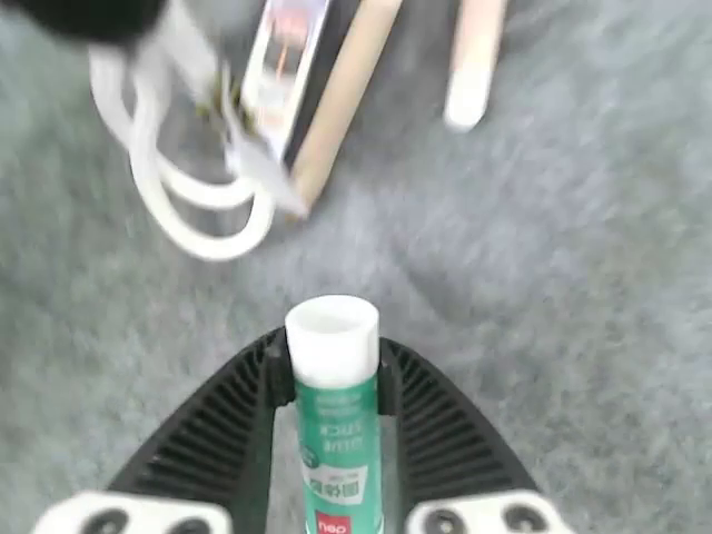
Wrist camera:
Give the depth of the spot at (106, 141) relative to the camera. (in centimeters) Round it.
15 cm.
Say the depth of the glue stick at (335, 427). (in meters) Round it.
The glue stick at (335, 427) sits about 0.12 m away.
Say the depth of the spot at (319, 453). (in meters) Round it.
Its depth is about 0.12 m.
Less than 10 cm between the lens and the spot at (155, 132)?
no
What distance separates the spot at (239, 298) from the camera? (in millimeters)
158 mm or so.
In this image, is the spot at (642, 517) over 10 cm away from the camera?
yes
